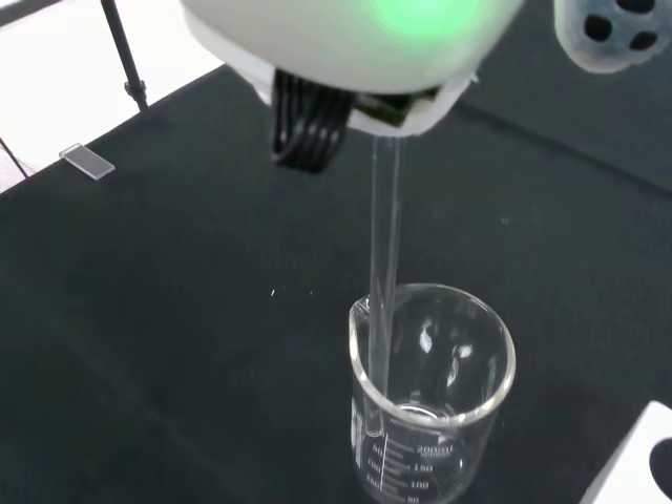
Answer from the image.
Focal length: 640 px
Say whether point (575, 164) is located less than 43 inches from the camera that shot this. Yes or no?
yes
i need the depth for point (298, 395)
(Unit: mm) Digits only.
368
